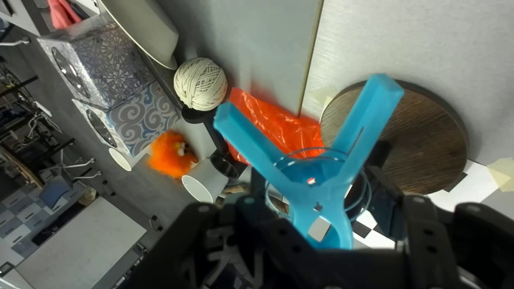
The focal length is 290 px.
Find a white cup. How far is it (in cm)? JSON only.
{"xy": [204, 181], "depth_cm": 62.6}
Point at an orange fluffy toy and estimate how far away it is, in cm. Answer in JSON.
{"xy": [174, 159], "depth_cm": 67.5}
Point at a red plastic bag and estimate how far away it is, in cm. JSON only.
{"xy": [291, 131], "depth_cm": 43.2}
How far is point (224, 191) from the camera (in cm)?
70.4
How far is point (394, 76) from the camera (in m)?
0.311
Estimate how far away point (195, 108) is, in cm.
45.3
